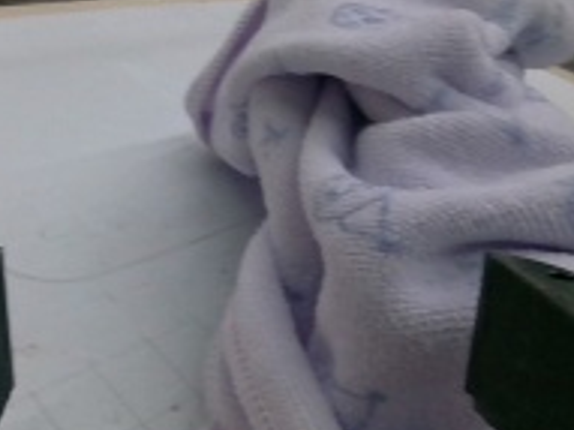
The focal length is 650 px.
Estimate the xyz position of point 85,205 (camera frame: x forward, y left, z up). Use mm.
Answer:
(243, 77, 4)

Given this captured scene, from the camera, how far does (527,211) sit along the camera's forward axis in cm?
12.1

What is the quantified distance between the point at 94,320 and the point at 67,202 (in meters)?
0.065

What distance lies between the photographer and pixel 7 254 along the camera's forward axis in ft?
0.680

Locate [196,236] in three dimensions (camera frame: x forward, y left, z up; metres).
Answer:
(0.245, 0.034, -0.008)

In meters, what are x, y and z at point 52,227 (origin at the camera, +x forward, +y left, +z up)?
(0.226, 0.084, -0.004)

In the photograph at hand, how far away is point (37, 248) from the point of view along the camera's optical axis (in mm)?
214

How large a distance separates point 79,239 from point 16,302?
40 millimetres

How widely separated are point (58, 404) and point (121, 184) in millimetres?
116

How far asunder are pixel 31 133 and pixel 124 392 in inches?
5.90

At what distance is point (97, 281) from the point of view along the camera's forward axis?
0.209m

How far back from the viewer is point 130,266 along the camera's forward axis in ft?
0.721

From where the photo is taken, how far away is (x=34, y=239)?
217mm

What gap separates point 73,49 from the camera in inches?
14.41

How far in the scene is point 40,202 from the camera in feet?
0.775

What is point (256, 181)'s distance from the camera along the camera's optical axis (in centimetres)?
29.2
